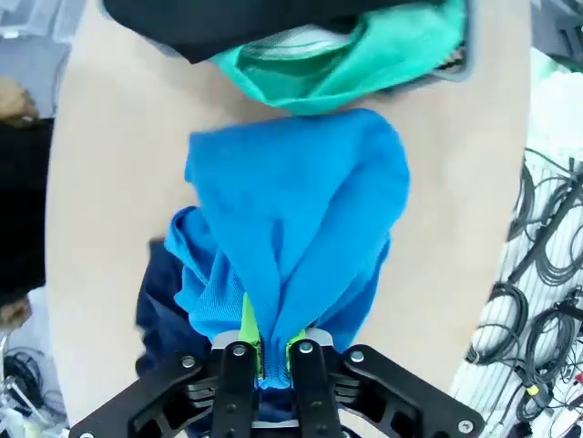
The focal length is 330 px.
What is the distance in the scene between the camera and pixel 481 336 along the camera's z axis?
0.563 m

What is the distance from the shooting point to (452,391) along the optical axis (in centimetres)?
58.5

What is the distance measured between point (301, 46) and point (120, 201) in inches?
10.66

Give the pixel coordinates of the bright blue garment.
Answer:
[296,224]

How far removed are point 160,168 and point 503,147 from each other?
1.372ft

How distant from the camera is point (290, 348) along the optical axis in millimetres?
110

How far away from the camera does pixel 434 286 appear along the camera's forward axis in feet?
1.259

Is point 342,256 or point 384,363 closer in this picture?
point 384,363

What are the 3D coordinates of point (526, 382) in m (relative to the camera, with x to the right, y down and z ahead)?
(0.554, 0.384, 0.565)

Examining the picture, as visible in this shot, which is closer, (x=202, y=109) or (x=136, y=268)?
(x=202, y=109)

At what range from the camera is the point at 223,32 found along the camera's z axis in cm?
14.3

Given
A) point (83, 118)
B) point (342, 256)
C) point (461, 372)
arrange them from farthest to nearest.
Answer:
point (461, 372), point (83, 118), point (342, 256)

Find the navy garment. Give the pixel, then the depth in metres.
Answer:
(159,292), 0.339 metres

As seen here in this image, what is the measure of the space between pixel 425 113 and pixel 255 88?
0.837ft

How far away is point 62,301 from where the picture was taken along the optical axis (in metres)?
0.351

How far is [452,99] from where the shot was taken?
34.3 centimetres

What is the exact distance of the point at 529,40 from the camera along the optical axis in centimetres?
33.4

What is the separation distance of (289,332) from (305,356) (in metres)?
0.020

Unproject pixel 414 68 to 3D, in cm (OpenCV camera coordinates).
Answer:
(8.2, -10.0, 19.3)
